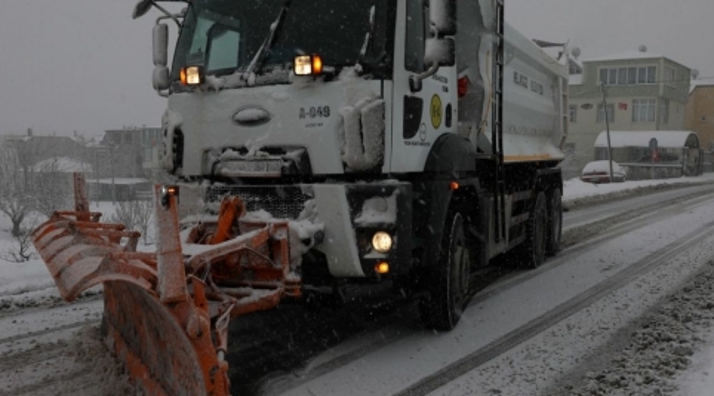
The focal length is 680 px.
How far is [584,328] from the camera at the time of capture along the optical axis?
6.10m

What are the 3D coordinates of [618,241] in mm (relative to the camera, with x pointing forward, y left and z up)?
(11871, -4576, -753)

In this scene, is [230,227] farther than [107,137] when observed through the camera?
No

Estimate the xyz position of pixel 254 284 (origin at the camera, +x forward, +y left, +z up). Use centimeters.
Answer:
(466, 71, -59)

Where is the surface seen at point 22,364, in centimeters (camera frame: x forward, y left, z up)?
(494, 243, -121)

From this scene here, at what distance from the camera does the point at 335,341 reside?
566 cm

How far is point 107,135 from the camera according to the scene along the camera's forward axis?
57156 millimetres

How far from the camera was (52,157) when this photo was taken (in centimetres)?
3885

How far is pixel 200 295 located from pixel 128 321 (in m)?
1.13

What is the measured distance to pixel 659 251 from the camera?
10.6 m

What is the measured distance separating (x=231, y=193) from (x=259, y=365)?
1323 millimetres

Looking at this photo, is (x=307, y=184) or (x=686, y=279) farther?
(x=686, y=279)

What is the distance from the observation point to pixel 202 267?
4.11 meters

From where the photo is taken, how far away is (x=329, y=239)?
16.1ft

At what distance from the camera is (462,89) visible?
679cm

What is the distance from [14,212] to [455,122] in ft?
99.3

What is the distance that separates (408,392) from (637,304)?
3.53 meters

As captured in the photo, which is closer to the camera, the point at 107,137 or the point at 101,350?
the point at 101,350

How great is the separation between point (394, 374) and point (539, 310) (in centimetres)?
253

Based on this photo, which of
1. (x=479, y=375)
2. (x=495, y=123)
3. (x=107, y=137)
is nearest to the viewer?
(x=479, y=375)

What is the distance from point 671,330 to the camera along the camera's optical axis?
5853mm

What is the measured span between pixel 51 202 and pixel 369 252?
3249cm

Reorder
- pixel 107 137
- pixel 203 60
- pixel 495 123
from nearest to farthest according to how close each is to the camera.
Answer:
pixel 203 60, pixel 495 123, pixel 107 137
